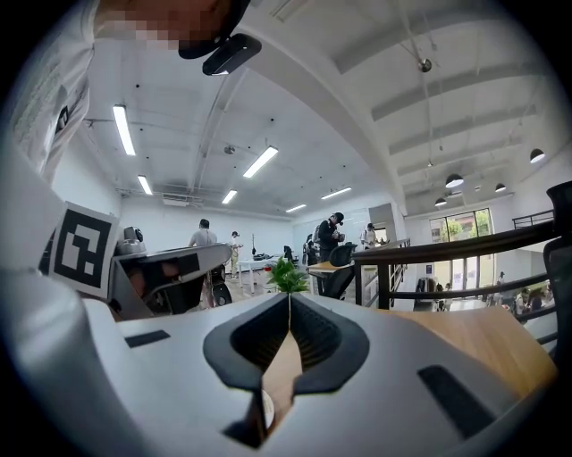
What's the camera's distance to pixel column 250, row 119 in m?
=> 2.34 meters
Does pixel column 344, row 156 or pixel column 240, row 125 sit farther from the camera?
=> pixel column 344, row 156
What's the camera depth reading for pixel column 358, row 181 in m?
=> 5.44 meters
Compare pixel column 176, row 192 with pixel column 390, row 142: which one is closer to the camera?
=> pixel column 390, row 142
From this vantage point, how far off is pixel column 357, row 236 in m?
=> 5.36 meters
Kindly provide the distance between pixel column 176, row 192 and pixel column 344, row 156. [m]
=> 6.04 meters
Measure how far pixel column 250, row 119 and pixel column 358, row 181 are from each other. [m]
=> 4.97 meters
What's the length of the vector from pixel column 357, row 236 to pixel column 390, row 142 in m?
=> 3.72 meters
